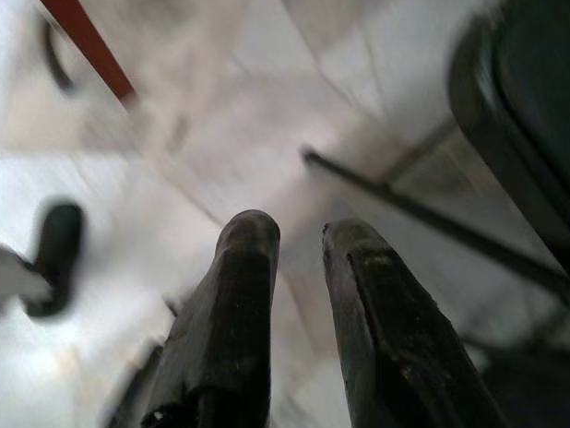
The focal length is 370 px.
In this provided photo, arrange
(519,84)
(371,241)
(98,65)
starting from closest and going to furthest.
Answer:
(371,241), (519,84), (98,65)

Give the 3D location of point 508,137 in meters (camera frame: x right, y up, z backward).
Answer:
(0.160, 0.054, -0.265)

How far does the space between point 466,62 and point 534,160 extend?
0.086 m

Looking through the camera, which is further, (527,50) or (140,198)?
(140,198)

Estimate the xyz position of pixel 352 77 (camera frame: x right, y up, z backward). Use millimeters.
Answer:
(122, 244, -666)

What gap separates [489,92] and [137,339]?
1.977 feet

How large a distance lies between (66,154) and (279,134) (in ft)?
1.180

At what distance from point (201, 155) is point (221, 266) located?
1.952ft

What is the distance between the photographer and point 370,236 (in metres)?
0.081

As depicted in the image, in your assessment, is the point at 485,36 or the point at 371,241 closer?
the point at 371,241

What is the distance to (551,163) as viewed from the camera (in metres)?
0.262

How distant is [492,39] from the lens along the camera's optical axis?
10.34 inches

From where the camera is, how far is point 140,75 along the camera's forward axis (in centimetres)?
62.9

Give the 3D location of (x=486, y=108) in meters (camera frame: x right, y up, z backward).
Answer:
(0.144, 0.076, -0.266)

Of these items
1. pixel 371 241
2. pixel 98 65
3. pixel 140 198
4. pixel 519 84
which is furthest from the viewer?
pixel 140 198

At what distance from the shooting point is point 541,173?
0.865 feet

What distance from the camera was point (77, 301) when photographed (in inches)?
23.99

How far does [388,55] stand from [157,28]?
1.352 ft

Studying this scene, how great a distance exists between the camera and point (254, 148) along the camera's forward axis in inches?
25.52

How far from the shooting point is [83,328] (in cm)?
60.8

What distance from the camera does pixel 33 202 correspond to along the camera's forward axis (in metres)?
0.607

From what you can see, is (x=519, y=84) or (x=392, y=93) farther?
(x=392, y=93)

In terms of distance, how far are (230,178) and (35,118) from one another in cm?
33.6
